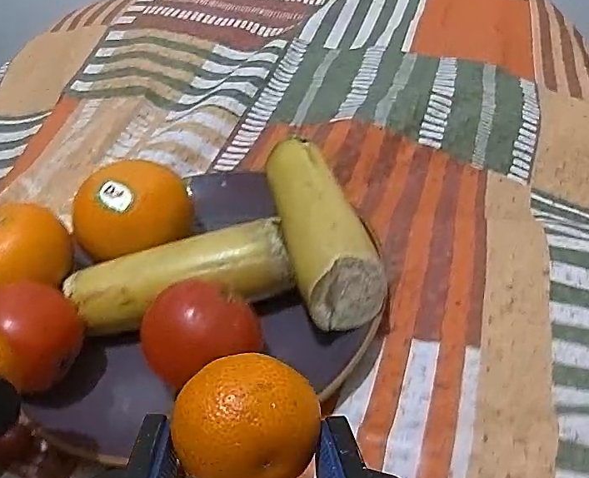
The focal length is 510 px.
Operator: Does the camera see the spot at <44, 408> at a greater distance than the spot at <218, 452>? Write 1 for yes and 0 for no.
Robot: 1
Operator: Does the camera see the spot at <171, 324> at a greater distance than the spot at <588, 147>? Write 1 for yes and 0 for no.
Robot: 0
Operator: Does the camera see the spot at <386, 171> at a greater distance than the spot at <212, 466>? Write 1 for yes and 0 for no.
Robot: 1
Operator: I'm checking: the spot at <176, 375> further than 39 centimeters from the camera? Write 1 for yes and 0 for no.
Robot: 0
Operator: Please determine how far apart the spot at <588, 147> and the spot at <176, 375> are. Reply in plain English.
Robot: Straight-line distance, the spot at <588, 147> to the spot at <176, 375>: 34 centimeters.
